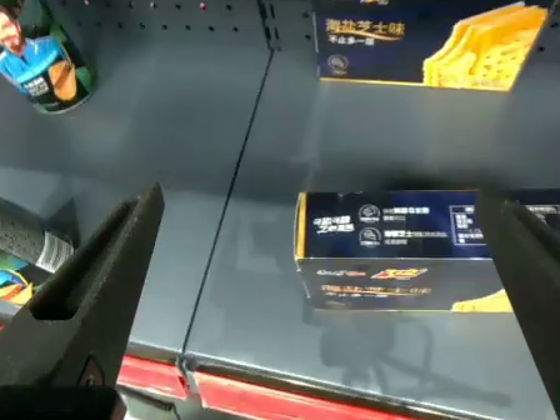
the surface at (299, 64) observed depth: 14.9 in.
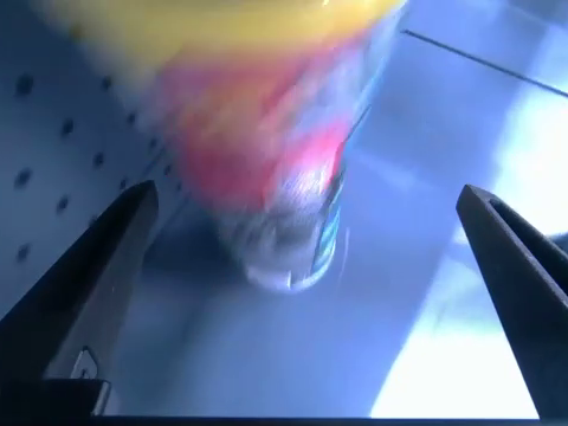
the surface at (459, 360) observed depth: 8.5 in.
